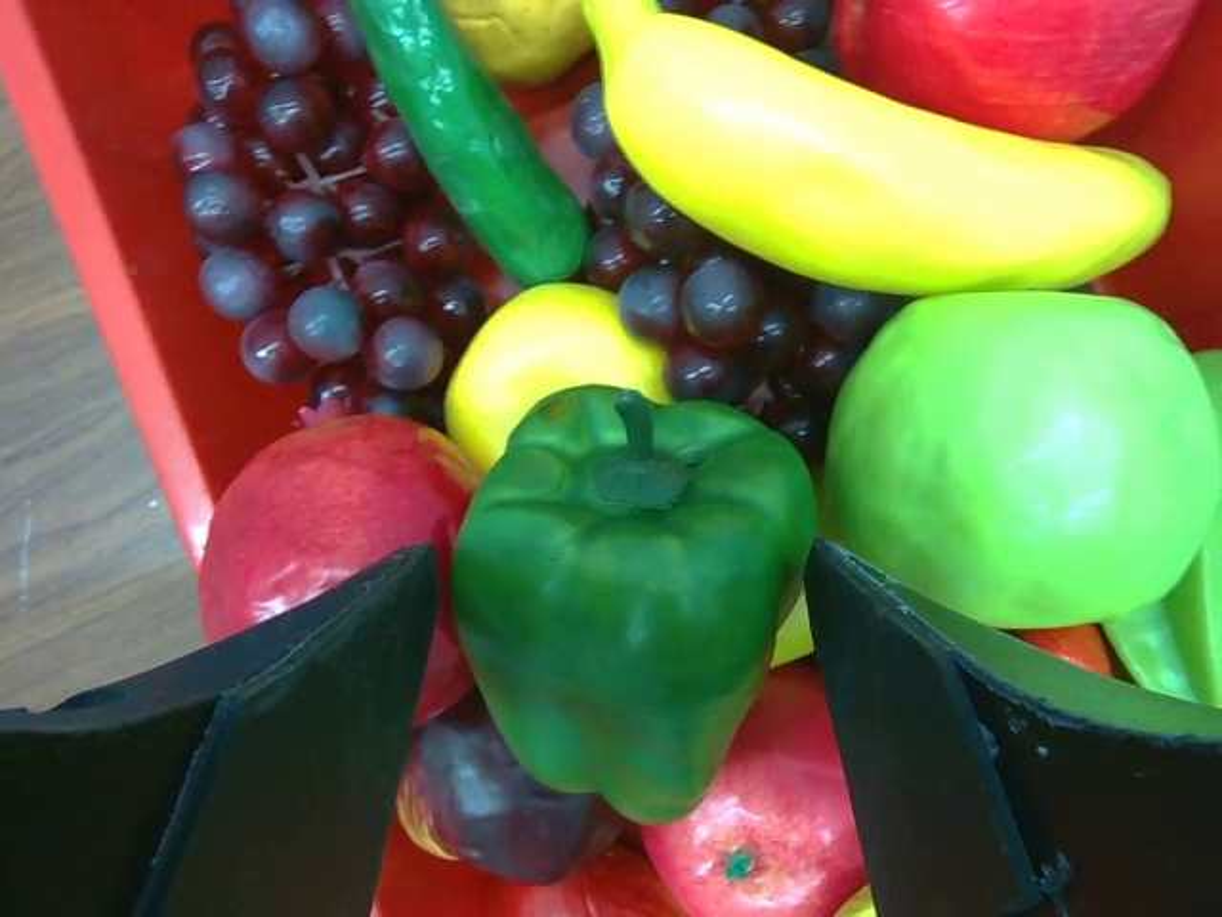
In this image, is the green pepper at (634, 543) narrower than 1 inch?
no
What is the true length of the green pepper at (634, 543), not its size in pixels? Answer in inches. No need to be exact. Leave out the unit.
4
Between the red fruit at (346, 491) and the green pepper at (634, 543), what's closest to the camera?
green pepper
